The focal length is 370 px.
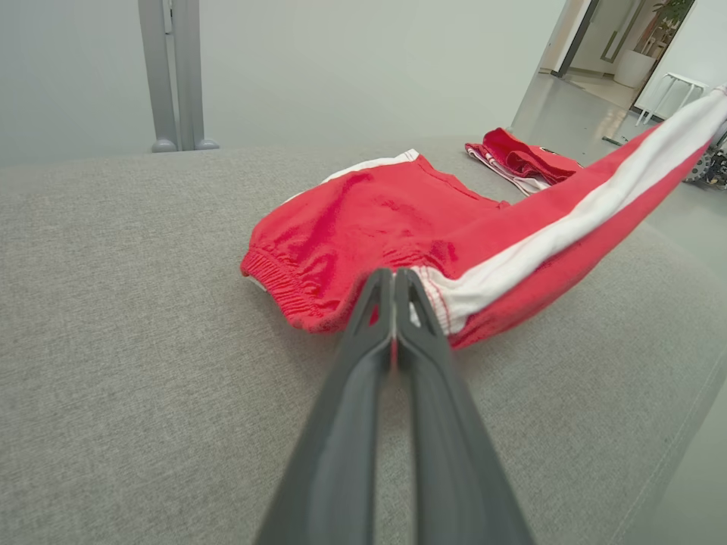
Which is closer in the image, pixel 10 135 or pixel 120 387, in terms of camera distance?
pixel 120 387

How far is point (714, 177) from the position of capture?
202.9cm

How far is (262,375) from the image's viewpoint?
0.713 ft

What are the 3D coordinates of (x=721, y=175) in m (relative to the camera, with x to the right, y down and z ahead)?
(2.162, -0.581, 2.037)

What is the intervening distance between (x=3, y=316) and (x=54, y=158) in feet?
1.689

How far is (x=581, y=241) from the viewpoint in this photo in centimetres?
15.2

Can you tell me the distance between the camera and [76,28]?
499 millimetres

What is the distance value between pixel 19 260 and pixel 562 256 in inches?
12.48

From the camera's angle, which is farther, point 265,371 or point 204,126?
point 204,126

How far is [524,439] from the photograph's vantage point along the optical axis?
0.757ft

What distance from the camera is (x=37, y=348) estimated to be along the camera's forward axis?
0.202 metres

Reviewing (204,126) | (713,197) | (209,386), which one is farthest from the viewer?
(713,197)

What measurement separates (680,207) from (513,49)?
5.146 ft

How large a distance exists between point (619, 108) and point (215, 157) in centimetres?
408.1

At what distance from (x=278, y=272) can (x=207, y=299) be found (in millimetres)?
53

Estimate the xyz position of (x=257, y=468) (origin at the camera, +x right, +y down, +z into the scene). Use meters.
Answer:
(-0.051, 0.096, 0.185)

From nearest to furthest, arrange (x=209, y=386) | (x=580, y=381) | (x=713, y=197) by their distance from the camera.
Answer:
(x=209, y=386) < (x=580, y=381) < (x=713, y=197)

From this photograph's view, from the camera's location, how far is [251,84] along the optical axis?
665 mm

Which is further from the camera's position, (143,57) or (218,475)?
(143,57)

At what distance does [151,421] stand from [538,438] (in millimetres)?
224

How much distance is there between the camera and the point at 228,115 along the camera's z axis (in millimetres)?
680

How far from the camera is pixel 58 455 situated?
17.0 centimetres

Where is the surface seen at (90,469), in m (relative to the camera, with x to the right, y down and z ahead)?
(-0.122, 0.089, 0.170)
